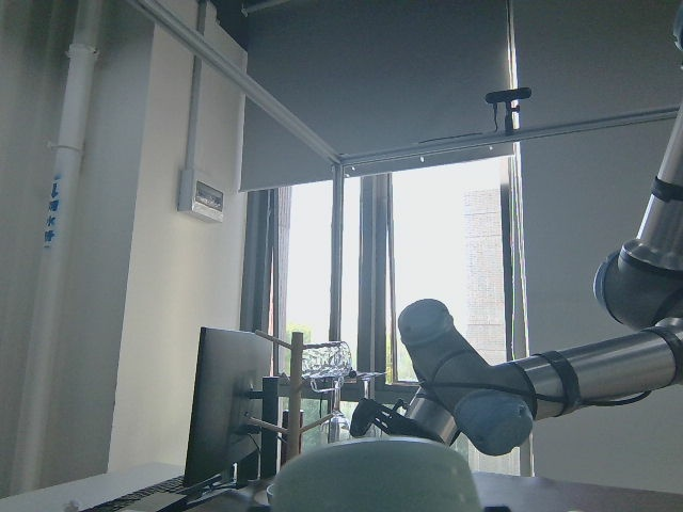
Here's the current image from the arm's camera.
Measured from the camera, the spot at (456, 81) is 108.9in away.
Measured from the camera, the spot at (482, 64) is 107.0in away.
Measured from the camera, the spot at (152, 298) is 98.0in away.
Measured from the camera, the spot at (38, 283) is 93.8in away.
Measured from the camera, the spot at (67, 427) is 90.7in away.
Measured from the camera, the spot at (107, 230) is 96.1in away.
